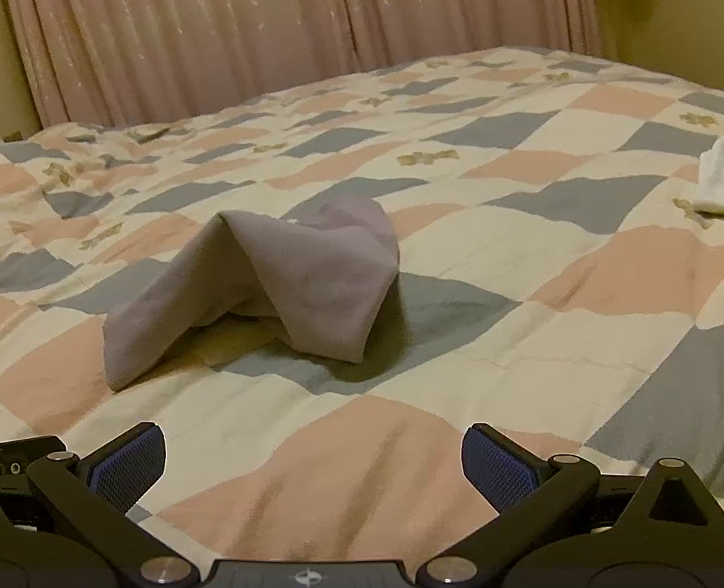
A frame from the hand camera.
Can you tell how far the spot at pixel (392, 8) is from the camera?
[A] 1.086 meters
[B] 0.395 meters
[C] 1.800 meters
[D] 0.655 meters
[C] 1.800 meters
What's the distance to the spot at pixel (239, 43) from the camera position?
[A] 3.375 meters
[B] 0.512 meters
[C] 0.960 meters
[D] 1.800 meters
[D] 1.800 meters
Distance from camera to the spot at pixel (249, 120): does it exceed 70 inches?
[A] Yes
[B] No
[B] No
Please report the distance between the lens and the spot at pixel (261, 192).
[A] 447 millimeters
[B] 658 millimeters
[B] 658 millimeters
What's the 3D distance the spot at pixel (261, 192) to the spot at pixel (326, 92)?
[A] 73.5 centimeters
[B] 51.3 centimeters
[A] 73.5 centimeters
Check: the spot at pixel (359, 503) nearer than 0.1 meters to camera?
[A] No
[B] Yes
[A] No
